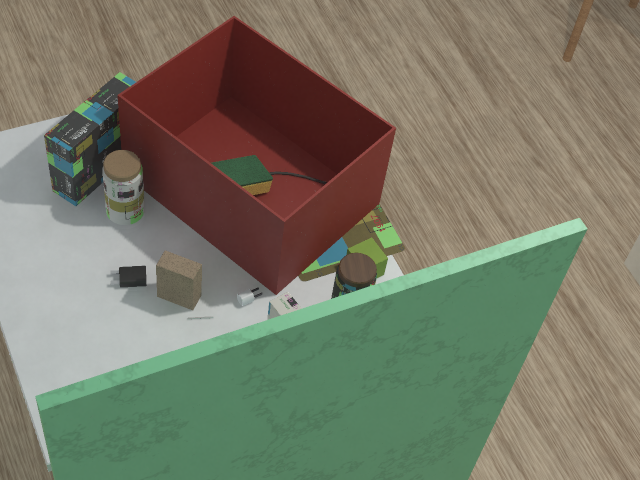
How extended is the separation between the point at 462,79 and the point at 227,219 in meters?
1.649

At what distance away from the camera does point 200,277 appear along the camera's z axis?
1.965 m

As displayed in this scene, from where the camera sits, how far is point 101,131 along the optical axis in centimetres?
204.5

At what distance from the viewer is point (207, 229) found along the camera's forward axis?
2065mm

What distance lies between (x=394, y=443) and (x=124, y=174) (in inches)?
26.35

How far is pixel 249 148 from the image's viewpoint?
223.3 cm

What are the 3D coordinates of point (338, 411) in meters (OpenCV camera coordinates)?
(0.026, 0.245, 1.605)

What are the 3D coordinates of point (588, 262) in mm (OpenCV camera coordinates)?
(737, 62, 3078)

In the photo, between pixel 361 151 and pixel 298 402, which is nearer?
pixel 298 402

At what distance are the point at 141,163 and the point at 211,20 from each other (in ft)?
4.976

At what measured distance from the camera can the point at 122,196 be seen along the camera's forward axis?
2.021 meters

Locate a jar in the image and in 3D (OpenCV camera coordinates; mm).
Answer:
[123,187], at (-351, -94, 2001)

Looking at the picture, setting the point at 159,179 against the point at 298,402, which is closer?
the point at 298,402

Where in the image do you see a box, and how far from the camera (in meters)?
[179, 280], 1.940 meters

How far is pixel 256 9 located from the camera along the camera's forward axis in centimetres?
355.3

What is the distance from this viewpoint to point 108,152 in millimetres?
2108

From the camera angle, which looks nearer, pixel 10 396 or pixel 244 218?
pixel 244 218

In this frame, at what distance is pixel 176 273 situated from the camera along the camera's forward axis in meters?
1.926

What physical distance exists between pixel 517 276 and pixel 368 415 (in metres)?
0.327
